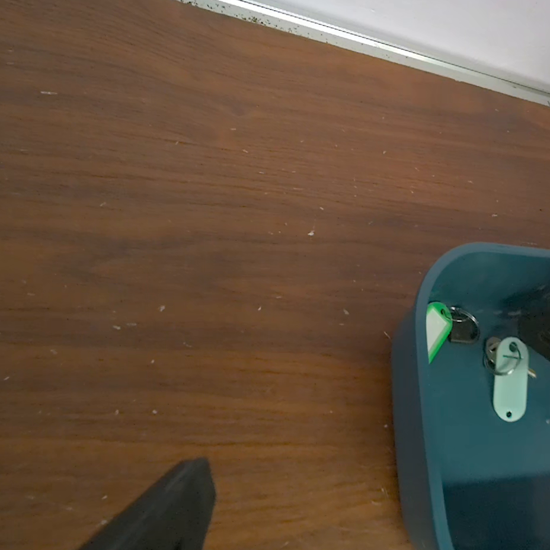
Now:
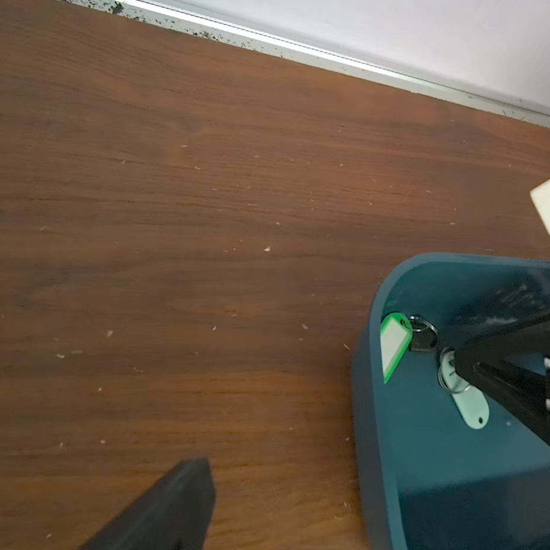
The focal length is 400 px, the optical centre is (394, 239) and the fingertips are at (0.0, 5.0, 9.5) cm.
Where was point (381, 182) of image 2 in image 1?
[423, 170]
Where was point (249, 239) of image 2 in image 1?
[294, 223]
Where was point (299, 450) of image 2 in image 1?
[338, 433]
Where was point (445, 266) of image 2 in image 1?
[491, 257]
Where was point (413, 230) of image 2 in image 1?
[456, 220]
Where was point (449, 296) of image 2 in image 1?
[491, 288]
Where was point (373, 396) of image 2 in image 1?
[418, 383]
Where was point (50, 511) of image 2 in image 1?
[105, 474]
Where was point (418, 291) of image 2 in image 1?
[461, 281]
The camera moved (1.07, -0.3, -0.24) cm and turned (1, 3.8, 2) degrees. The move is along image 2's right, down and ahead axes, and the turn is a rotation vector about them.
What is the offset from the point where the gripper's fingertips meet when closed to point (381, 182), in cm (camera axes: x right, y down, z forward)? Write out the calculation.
Match in image 1: (423, 170)
Lens distortion: small
With the camera's turn undone = (423, 170) rotated by (-1, -3.8, -2) degrees = (394, 177)
Shift in x = 394 - 381 = 13 px
Pixels from centre = 394 - 394 = 0 px
Depth = (focal length × move right - pixels from centre × move ahead) / shift = (400 × 1.07 - 0 × (-0.24)) / 13 = (428 - 0) / 13 = 428 / 13 = 32.9 cm
Right of the camera ≈ -1.0 cm
Down from the camera ≈ -4.4 cm
From the fingertips = (right, down, depth) - fingertips = (-1.0, -4.4, 32.9) - (0.0, 5.0, 9.5) = (-1.0, -9.4, 23.4) cm
Between the fingers? no
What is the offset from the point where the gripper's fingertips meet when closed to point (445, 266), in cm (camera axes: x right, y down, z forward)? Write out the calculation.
Match in image 1: (491, 257)
Lens distortion: small
With the camera's turn undone = (491, 257) rotated by (-1, -3.8, -2) degrees = (464, 261)
Shift in x = 464 - 445 = 19 px
Pixels from centre = 464 - 394 = 70 px
Depth = (focal length × move right - pixels from centre × move ahead) / shift = (400 × 1.07 - 70 × (-0.24)) / 19 = (428 - (-16.8)) / 19 = 444.8 / 19 = 23.4 cm
Right of the camera = (x - centre x) × depth / focal length = (445 - 394) × 23.4 / 400 = 3.0 cm
Down from the camera = (y - centre y) × depth / focal length = (266 - 239) × 23.4 / 400 = 1.6 cm
From the fingertips = (right, down, depth) - fingertips = (3.0, 1.6, 23.4) - (0.0, 5.0, 9.5) = (3.0, -3.4, 13.9) cm
Between the fingers? no
